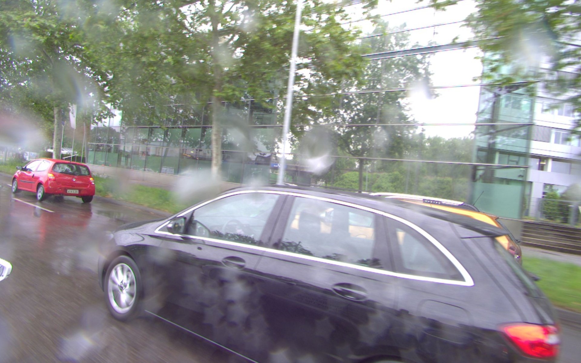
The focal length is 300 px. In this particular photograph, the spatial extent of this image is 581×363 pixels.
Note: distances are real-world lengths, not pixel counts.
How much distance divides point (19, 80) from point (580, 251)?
3524 centimetres

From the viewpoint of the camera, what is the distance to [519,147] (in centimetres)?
1430

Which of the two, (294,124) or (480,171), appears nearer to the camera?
(294,124)

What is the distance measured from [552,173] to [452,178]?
27.0m

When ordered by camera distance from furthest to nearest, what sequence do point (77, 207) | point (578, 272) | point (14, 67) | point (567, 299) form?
point (14, 67)
point (77, 207)
point (578, 272)
point (567, 299)

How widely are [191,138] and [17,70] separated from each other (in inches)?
705

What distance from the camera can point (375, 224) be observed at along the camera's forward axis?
1970mm

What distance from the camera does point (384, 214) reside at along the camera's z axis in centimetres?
203

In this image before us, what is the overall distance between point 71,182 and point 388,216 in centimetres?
1212

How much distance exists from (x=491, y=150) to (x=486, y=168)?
2.90 ft

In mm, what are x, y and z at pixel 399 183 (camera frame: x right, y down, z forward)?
(6182, -364, 17181)

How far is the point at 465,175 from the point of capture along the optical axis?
15.4 metres

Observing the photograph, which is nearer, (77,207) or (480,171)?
(77,207)

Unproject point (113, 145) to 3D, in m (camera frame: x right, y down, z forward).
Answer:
(-20.09, -4.80, 33.61)

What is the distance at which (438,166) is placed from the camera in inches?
635

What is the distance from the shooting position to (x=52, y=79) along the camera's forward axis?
19173mm

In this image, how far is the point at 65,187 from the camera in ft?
34.0

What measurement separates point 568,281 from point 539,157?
4311cm

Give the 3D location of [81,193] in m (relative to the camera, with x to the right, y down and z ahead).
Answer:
(-7.57, 0.12, 10.77)

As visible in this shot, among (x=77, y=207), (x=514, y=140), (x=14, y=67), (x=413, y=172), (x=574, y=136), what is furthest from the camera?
(x=14, y=67)

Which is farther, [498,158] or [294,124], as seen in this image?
[498,158]

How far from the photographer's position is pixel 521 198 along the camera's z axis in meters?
14.2

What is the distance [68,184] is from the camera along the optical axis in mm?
10469
